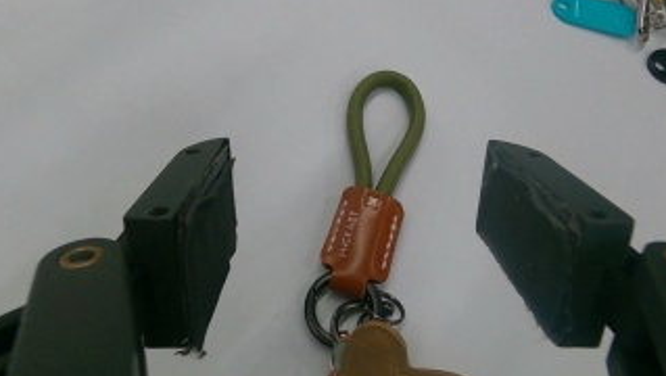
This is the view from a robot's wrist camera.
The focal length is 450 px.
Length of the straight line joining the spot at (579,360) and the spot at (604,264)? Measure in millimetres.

117

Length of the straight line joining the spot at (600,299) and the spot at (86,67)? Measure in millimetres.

211

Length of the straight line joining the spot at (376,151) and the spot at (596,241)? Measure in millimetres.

128

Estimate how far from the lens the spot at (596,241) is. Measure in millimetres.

75

